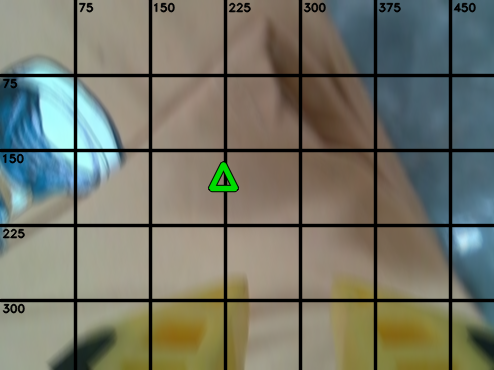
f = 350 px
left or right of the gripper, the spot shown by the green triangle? Left for the spot shown by the green triangle.
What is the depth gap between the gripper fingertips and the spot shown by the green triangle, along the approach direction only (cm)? 4 cm ahead.
